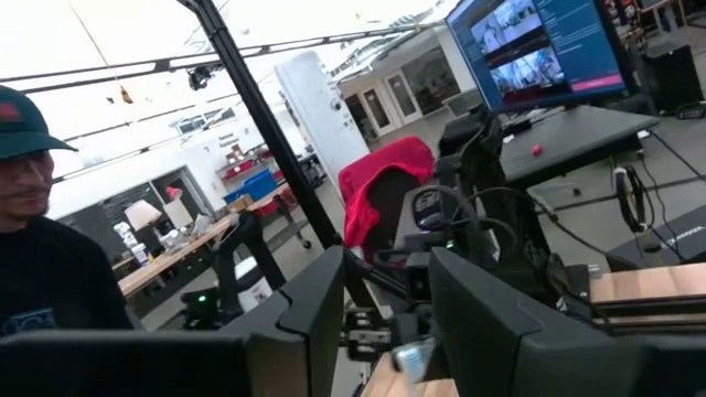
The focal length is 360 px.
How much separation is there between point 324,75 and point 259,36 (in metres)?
0.941

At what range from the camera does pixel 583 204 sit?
2621mm

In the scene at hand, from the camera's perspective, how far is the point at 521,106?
119.5 cm

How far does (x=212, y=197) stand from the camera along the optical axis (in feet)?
15.548

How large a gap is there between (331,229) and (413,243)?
0.333 m

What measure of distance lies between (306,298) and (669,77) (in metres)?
4.350

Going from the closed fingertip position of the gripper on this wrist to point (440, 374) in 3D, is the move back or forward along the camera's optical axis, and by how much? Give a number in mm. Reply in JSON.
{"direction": "forward", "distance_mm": 211}

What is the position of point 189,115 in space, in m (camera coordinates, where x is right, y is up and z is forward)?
(-2.117, 1.092, 4.600)

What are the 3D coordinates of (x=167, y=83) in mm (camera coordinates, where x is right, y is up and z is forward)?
(-2353, 1475, 4497)

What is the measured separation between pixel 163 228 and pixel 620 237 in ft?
11.023

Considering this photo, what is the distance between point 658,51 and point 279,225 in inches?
159.59

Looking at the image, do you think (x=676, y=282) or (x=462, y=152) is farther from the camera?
(x=676, y=282)

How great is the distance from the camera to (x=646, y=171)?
8.710ft

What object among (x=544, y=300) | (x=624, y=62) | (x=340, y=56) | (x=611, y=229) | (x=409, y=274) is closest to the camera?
(x=409, y=274)

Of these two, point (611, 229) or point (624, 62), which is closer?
point (624, 62)

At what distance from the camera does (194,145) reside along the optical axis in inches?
182.61

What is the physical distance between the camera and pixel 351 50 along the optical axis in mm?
4903

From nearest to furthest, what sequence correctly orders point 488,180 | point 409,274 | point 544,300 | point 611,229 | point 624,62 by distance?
1. point 409,274
2. point 488,180
3. point 544,300
4. point 624,62
5. point 611,229

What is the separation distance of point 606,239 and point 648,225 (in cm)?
87.1

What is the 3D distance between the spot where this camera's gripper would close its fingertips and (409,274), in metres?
0.312

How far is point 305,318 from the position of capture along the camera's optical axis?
6.4 centimetres

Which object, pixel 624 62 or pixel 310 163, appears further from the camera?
pixel 310 163

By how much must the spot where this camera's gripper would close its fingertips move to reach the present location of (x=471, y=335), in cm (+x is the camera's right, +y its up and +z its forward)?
(1.5, -1.0, -3.3)

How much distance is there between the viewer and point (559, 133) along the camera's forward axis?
3.762 ft

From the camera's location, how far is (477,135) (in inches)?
20.15

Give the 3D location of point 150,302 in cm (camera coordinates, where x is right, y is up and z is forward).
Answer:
(-189.2, -96.3, 331.9)

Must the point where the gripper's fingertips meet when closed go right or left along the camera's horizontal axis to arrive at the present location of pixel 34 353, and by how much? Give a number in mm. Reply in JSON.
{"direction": "left", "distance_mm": 42}
